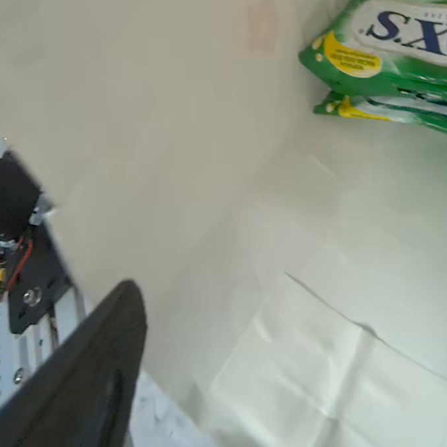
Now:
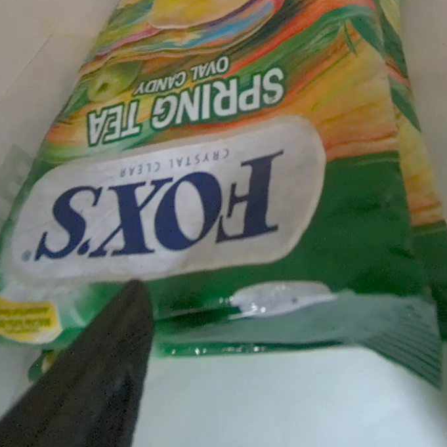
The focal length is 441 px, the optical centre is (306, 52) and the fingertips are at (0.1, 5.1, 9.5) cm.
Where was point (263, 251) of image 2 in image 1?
out of view
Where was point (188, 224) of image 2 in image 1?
out of view
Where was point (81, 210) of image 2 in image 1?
[396, 23]
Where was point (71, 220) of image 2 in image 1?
[389, 25]
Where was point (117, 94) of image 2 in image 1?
out of view
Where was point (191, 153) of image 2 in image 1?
out of view
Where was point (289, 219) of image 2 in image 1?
out of view
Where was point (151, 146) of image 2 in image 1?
out of view
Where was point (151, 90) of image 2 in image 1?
out of view
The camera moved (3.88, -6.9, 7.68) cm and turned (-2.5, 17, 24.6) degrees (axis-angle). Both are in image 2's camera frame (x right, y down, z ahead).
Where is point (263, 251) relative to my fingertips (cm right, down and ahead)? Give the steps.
Match in image 1: out of view, so can't triangulate
Estimated depth ≈ 10.4 cm
Right of the camera ≈ -1.0 cm
Down from the camera ≈ 4.4 cm
From the fingertips = (right, down, depth) - fingertips = (-1.0, 4.4, 10.4) - (0.1, 5.1, 9.5) = (-1.1, -0.7, 0.9) cm
Would closing now pinch that exact spot? maybe
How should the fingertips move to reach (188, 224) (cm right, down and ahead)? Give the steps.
Match in image 1: out of view, so can't triangulate
Estimated depth ≈ 11.6 cm
Right of the camera ≈ -3.1 cm
Down from the camera ≈ 4.2 cm
From the fingertips = (right, down, depth) - fingertips = (-3.1, 4.2, 11.6) - (0.1, 5.1, 9.5) = (-3.2, -0.9, 2.1) cm
Would closing now pinch that exact spot? no
